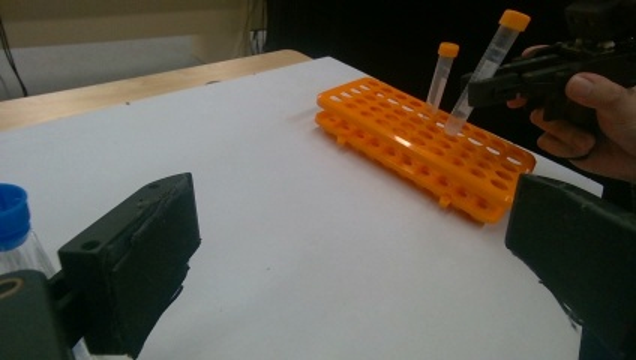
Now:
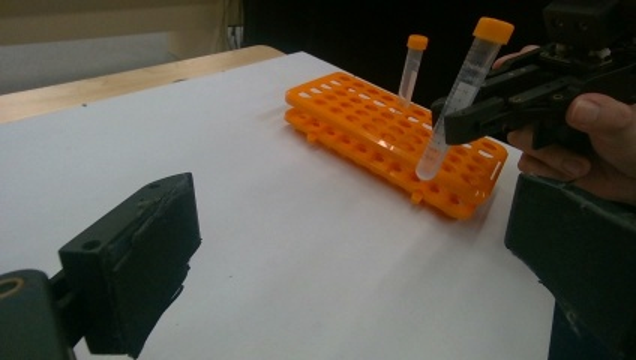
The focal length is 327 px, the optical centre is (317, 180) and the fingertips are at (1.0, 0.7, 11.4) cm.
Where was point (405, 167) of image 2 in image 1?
[433, 170]
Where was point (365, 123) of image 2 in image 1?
[394, 127]
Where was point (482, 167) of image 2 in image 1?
[511, 173]
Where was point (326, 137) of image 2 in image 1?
[355, 140]
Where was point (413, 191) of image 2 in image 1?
[441, 194]
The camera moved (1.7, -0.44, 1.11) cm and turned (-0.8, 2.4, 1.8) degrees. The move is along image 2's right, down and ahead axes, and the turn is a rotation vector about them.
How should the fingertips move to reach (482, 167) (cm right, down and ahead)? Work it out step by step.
In image 1: (511, 173)
Lens distortion: small, but there's too little parallax to triangulate reliably
Depth by eye: about 33.0 cm
Right of the camera = (x - centre x) * depth / focal length = (482 - 317) * 33.0 / 327 = 16.7 cm
Down from the camera = (y - centre y) * depth / focal length = (167 - 180) * 33.0 / 327 = -1.3 cm
Offset = (right, down, depth) - fingertips = (16.7, -1.3, 33.0) - (1.0, 0.7, 11.4) = (15.7, -2.0, 21.6) cm
Between the fingers? no
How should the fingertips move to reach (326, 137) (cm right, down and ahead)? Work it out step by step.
In image 1: (355, 140)
Lens distortion: small
Without the rotation = (355, 140) rotated by (0.8, -2.4, -1.8) degrees = (340, 135)
Shift in x = 340 - 326 = 14 px
Pixels from centre = 340 - 317 = 23 px
Depth = (focal length * move right - pixels from centre * move ahead) / shift = (327 * 1.7 - 23 * 1.11) / 14 = (555.9 - 25.53) / 14 = 530.37 / 14 = 37.9 cm
Right of the camera = (x - centre x) * depth / focal length = (326 - 317) * 37.9 / 327 = 1.0 cm
Down from the camera = (y - centre y) * depth / focal length = (137 - 180) * 37.9 / 327 = -5.0 cm
Offset = (right, down, depth) - fingertips = (1.0, -5.0, 37.9) - (1.0, 0.7, 11.4) = (0.0, -5.7, 26.5) cm
Between the fingers? no
